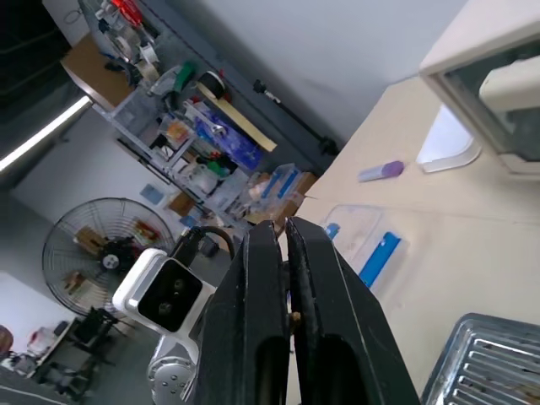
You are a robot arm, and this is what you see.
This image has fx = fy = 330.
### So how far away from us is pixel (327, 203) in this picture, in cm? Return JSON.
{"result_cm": 76.7}

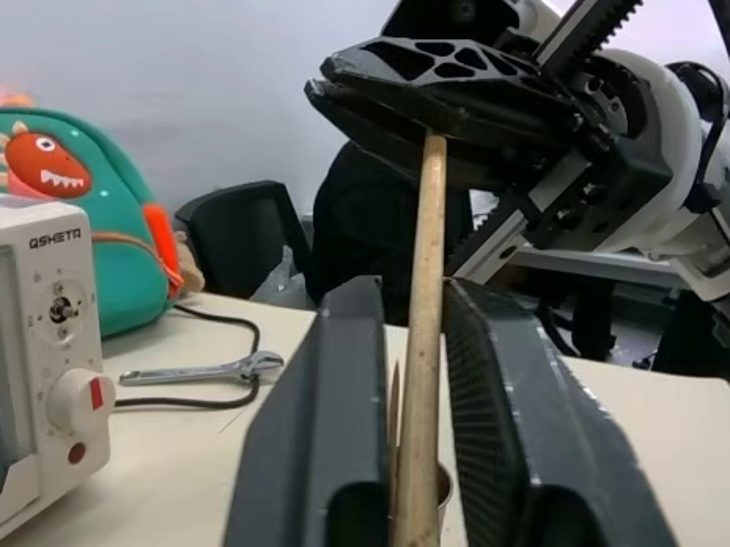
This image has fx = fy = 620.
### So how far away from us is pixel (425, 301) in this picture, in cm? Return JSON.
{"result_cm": 9.7}

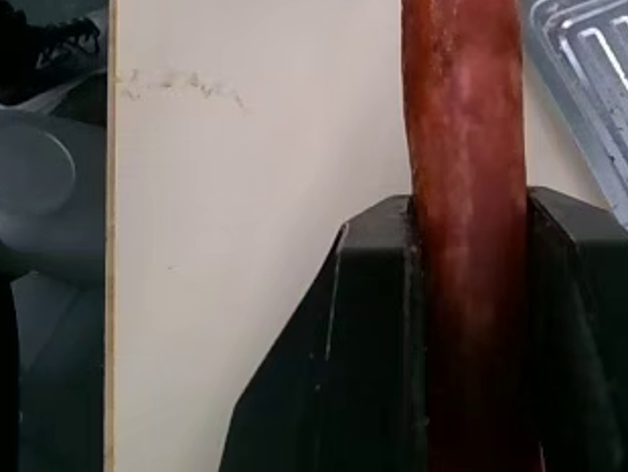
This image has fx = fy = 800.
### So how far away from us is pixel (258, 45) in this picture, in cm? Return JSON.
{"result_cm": 30.8}

